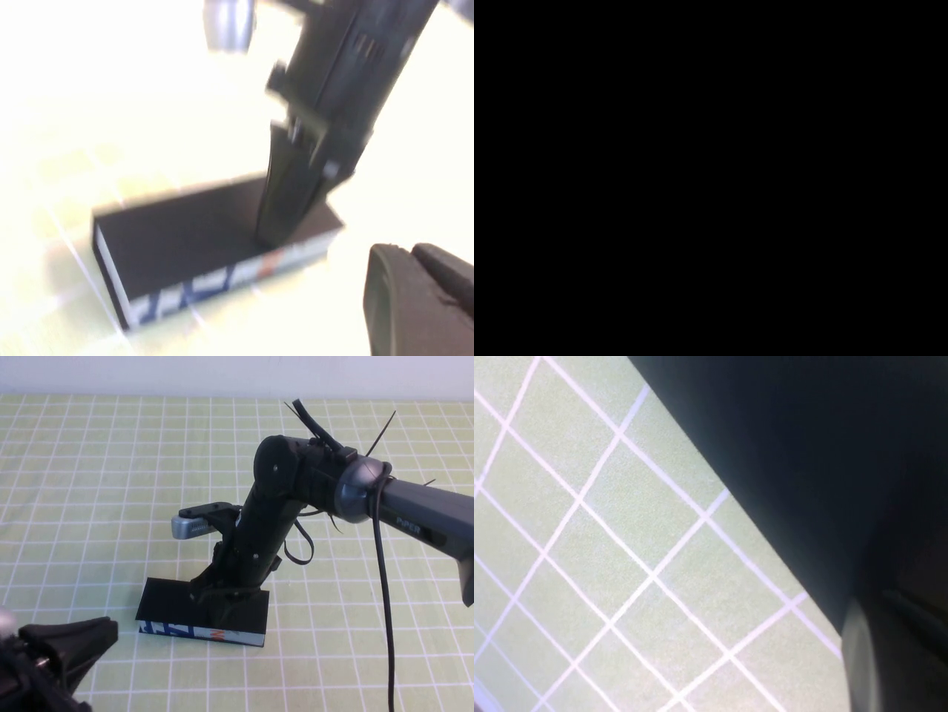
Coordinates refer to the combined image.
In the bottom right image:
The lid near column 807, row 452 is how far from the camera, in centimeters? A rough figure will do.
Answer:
About 15 cm
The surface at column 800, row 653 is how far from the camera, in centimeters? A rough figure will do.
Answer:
About 18 cm
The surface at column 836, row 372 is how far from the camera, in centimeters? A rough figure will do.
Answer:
About 14 cm
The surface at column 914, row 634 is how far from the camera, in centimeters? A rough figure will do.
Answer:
About 9 cm
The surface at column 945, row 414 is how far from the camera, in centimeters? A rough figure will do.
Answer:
About 13 cm
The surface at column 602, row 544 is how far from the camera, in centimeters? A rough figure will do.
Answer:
About 20 cm
